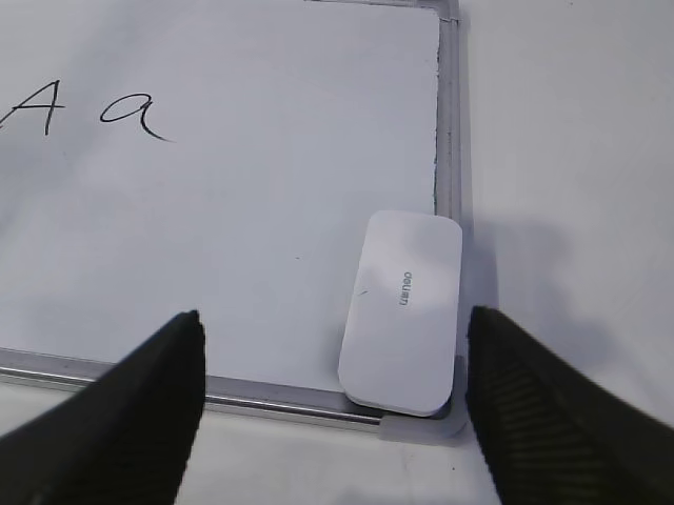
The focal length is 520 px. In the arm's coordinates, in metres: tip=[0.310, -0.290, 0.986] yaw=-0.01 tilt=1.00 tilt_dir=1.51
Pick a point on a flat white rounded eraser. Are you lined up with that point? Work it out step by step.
Flat white rounded eraser: pixel (402, 311)
Where the gripper would land, going straight down: (302, 471)
Gap right in the picture ~ 0.054 m
Gap up in the picture ~ 0.077 m
Picture right, in the arm's axes = (cos(yaw), sin(yaw)) = (cos(-0.01), sin(-0.01)) = (1.000, -0.010)
Picture up, in the arm's axes = (-sin(yaw), cos(yaw)) = (0.010, 1.000)
Move = gap right * picture right + gap up * picture up = 0.054 * (1.000, -0.010) + 0.077 * (0.010, 1.000) = (0.055, 0.076) m
Target = tip + move = (0.310, -0.290) + (0.055, 0.076) = (0.365, -0.214) m
Distance to move = sqrt(0.055**2 + 0.076**2) = 0.094 m
Lined up (within 0.02 m)? 0.094 >= 0.02, so no
